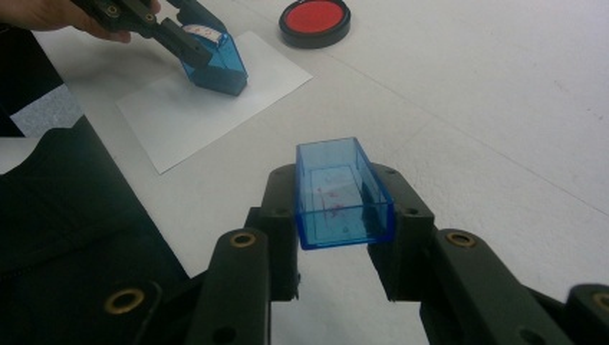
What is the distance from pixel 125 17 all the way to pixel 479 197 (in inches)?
10.20

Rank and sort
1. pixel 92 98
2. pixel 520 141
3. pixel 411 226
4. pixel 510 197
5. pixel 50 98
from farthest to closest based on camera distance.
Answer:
pixel 50 98 → pixel 92 98 → pixel 520 141 → pixel 510 197 → pixel 411 226

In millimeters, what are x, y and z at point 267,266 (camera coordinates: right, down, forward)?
(-7, 20, 65)

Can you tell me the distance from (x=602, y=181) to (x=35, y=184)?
0.397 metres

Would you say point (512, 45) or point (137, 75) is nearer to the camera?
point (512, 45)

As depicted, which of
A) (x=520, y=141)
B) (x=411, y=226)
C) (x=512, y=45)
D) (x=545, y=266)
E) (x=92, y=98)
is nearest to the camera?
(x=411, y=226)

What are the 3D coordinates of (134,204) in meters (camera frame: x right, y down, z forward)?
(-0.123, 0.024, 0.226)

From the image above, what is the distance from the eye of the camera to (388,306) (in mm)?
166

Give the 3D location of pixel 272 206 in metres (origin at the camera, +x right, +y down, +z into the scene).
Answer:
(-0.008, 0.009, 0.082)

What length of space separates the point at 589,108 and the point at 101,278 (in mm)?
350

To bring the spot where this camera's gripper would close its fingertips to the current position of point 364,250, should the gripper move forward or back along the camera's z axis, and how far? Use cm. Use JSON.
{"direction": "forward", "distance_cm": 7.1}

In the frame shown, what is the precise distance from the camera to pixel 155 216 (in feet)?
0.700

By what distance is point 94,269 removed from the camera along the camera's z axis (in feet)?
0.659

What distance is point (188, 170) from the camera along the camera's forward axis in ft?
0.759

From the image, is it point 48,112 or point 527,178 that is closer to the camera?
point 527,178

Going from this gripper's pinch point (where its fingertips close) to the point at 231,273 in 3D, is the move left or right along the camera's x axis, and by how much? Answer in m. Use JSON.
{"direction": "left", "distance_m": 0.023}

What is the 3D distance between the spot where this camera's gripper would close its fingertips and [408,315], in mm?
96

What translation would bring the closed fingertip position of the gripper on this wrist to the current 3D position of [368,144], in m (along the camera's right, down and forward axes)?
(0.038, -0.026, 0.113)

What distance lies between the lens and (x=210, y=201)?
0.214m

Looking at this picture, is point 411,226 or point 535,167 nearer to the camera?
point 411,226

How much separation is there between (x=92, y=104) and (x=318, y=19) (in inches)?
8.83

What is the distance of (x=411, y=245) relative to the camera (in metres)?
0.075

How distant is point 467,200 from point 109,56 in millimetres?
359

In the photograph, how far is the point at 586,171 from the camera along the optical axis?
194 mm

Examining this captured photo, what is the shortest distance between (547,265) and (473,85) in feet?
0.462

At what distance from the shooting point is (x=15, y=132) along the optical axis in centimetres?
42.9

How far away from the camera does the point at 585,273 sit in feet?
0.535
